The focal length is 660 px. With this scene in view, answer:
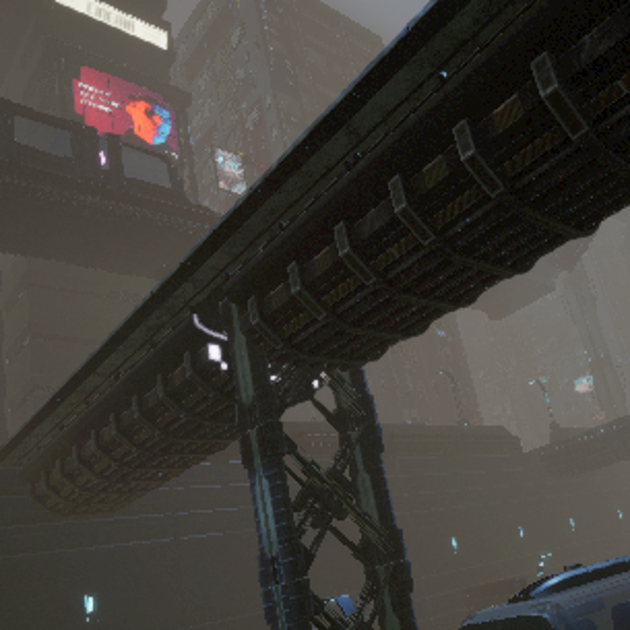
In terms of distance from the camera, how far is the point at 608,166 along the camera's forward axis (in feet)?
27.7

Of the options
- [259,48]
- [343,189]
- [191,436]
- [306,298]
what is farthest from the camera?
[259,48]

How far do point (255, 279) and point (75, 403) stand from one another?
344 inches

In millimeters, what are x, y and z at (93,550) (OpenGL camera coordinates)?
(-7237, -7981, -22722)

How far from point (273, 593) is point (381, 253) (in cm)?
648

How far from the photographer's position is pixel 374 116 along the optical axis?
10170 mm

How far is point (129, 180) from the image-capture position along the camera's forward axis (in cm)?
3166

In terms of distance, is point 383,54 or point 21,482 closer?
point 383,54

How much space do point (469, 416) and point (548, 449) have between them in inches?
500

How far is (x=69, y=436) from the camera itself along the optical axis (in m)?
19.4

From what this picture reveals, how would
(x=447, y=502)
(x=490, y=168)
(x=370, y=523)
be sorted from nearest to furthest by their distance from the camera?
(x=490, y=168) < (x=370, y=523) < (x=447, y=502)

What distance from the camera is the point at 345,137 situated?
1050cm

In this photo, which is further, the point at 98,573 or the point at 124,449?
the point at 98,573

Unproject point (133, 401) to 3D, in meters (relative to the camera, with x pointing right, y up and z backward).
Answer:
(-4.20, -2.15, -16.42)

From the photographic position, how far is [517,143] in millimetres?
8679

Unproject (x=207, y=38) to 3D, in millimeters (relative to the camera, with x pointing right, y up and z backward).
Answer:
(-9407, 25649, -67801)

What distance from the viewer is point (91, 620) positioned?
71.7 ft

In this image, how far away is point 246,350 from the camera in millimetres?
13607

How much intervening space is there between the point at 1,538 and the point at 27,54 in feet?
124

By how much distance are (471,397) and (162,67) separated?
3580cm

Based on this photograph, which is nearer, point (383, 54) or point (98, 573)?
point (383, 54)

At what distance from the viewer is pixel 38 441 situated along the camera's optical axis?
2124cm

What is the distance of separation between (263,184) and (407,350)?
4253 centimetres
